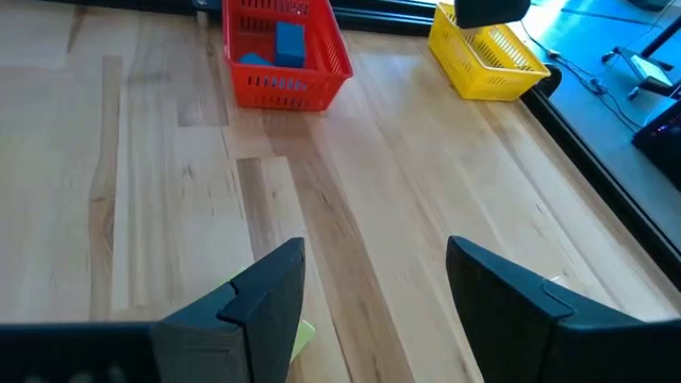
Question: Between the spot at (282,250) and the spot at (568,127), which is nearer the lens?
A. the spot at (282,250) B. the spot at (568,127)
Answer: A. the spot at (282,250)

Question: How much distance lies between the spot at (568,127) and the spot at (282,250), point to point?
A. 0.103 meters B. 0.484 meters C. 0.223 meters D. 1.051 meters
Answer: B. 0.484 meters

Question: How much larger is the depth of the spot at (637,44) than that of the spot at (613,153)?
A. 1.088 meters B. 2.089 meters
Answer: A. 1.088 meters

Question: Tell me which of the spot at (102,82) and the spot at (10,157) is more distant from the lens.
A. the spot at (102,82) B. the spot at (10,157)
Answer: A. the spot at (102,82)

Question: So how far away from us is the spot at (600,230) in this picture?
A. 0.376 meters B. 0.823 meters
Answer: A. 0.376 meters

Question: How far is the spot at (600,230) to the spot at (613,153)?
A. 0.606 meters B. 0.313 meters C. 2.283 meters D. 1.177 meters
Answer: C. 2.283 meters

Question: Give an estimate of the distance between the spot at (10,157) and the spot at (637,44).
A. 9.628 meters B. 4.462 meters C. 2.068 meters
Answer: B. 4.462 meters

